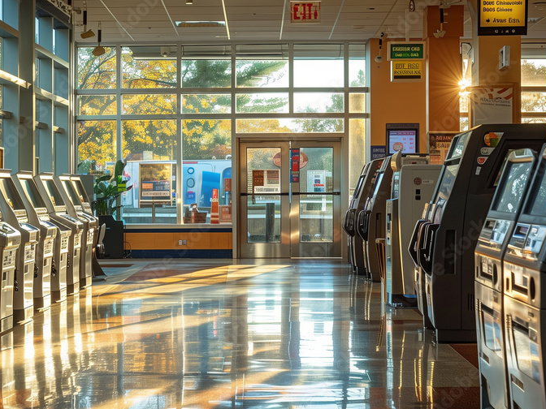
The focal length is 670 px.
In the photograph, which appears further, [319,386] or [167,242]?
[167,242]

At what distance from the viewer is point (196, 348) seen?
5.00m

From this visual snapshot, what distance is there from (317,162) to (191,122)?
2.53 m

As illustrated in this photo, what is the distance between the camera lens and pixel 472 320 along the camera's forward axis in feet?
17.6

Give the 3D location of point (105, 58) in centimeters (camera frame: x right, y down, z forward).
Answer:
(-321, -279, 1264)

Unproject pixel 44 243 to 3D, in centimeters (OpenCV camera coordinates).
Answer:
(-228, 39, 656)

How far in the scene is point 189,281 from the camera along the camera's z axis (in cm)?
906

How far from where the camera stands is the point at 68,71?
1098 cm

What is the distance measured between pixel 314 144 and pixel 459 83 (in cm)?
375

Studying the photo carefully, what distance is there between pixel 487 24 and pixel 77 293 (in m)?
5.44

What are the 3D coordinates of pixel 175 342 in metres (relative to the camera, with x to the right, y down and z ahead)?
(-0.77, 1.09, 5.19)

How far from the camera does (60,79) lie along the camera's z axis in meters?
11.1

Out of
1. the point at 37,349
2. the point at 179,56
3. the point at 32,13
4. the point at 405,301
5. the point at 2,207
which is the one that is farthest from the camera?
the point at 179,56

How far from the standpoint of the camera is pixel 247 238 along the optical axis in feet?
41.9

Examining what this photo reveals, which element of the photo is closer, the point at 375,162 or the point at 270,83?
the point at 375,162

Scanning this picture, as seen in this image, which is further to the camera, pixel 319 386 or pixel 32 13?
pixel 32 13

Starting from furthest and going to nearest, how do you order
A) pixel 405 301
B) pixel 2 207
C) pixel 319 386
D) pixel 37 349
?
pixel 405 301, pixel 2 207, pixel 37 349, pixel 319 386

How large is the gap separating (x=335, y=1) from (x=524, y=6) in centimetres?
365

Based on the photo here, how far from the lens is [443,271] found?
536 cm

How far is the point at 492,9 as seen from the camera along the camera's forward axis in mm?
6682

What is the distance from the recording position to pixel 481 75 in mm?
7756

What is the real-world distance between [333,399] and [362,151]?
9.31 meters

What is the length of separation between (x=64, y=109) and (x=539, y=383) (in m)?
10.1
